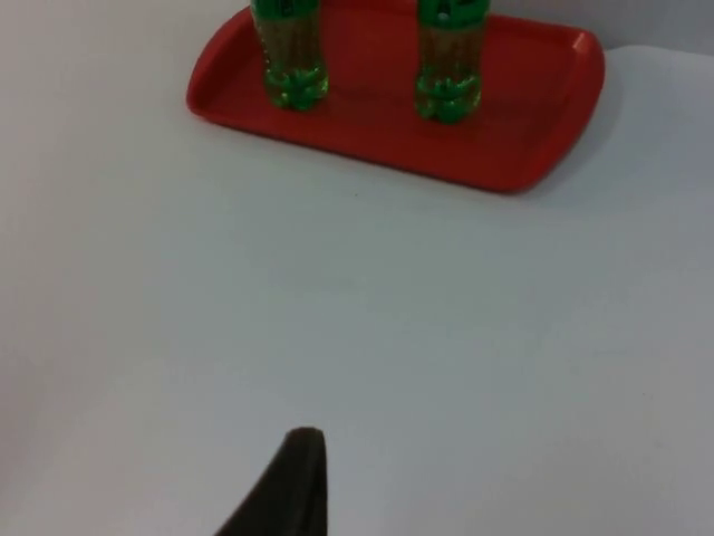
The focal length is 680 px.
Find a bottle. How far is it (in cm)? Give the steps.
Position in the image: (452, 25)
Opposite edges: (419, 60), (479, 62)
Size in the image = sqrt((479 - 419)^2 + (62 - 60)^2) = 60 px
Actual size ≈ 5.3 cm
Distance = focal length * actual size / size in the image = 680 * 5.3 / 60 = 60.1 cm
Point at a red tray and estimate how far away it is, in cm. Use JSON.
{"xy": [543, 69], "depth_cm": 67.5}
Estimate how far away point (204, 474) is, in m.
0.422
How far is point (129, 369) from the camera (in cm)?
47.7
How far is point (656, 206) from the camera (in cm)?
54.8
